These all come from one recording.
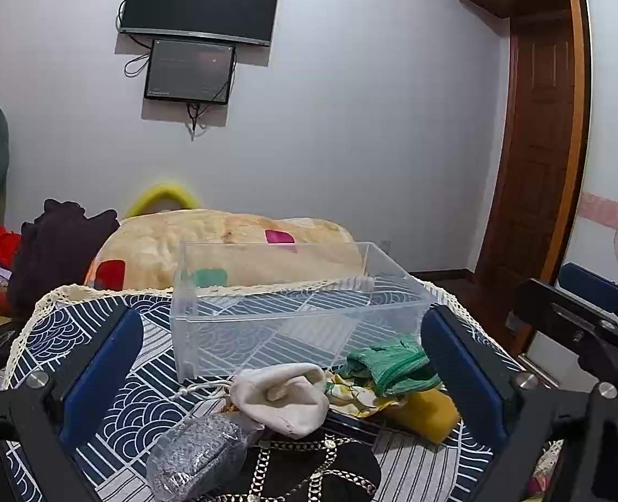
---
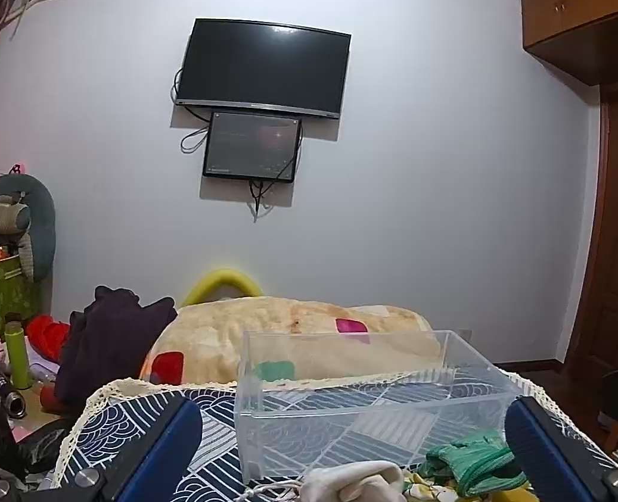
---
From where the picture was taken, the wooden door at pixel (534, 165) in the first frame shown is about 6 feet away.
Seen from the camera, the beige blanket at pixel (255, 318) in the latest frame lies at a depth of 3 feet.
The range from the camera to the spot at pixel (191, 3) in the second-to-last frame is 4 feet.
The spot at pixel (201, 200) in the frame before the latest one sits 5 feet from the camera.
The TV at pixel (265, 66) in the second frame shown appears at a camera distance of 5 feet.
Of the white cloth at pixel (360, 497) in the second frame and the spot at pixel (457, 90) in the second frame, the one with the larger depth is the spot at pixel (457, 90) in the second frame.
